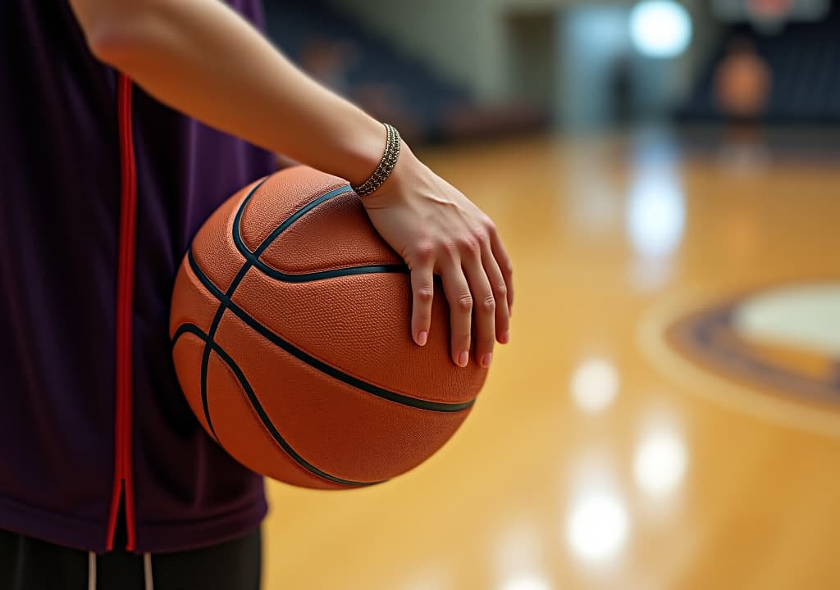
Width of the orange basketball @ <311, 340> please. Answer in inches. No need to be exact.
Maybe 9 in.
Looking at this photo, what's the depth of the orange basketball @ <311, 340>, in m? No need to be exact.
Its depth is about 1.05 m.
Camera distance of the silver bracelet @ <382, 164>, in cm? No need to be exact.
About 99 cm from the camera.
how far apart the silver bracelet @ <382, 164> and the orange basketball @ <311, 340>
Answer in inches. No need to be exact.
Approximately 6 in.
